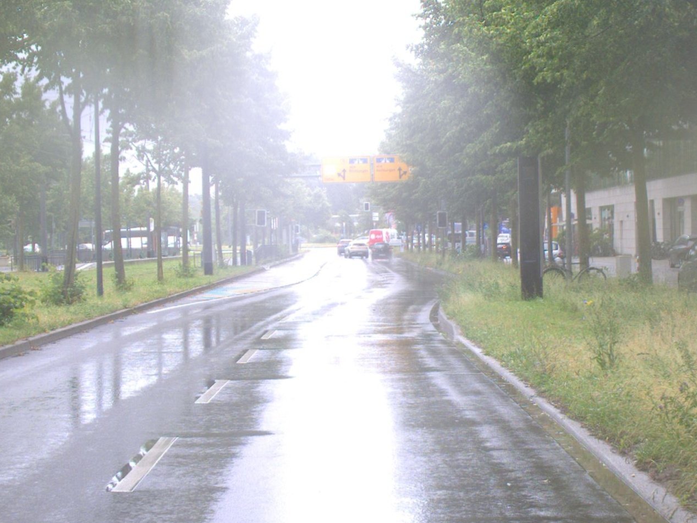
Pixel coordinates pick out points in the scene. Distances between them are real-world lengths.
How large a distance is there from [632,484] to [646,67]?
16122 millimetres

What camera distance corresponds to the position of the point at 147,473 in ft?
39.3

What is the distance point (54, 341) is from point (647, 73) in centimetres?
952

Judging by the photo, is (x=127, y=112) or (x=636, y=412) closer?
(x=636, y=412)

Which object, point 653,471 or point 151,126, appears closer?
point 653,471

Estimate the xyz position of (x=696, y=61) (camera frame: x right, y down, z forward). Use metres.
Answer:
(5.49, -3.14, 29.76)

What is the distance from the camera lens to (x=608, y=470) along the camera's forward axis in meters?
14.1

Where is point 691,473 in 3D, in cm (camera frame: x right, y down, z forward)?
(202, 123, 1108)

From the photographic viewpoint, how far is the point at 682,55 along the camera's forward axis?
29.7 metres

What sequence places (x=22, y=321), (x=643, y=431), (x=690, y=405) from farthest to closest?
(x=22, y=321) > (x=643, y=431) > (x=690, y=405)

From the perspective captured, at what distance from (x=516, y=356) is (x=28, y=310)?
9576 millimetres

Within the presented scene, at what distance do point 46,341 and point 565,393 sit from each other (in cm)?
1124

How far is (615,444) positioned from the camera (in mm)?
13299

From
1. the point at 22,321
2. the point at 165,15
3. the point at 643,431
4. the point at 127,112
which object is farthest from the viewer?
the point at 127,112

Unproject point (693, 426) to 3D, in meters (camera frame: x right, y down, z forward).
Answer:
(2.07, 0.98, 11.31)

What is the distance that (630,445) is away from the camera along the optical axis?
42.1ft

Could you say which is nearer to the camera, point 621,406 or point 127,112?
point 621,406

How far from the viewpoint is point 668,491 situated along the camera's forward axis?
10723 mm

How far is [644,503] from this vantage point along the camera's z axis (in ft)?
42.1

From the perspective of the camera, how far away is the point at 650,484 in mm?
11327

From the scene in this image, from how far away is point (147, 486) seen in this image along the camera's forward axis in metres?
11.3

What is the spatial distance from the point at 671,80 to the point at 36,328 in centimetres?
1119

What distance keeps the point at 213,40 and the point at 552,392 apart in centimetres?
3191
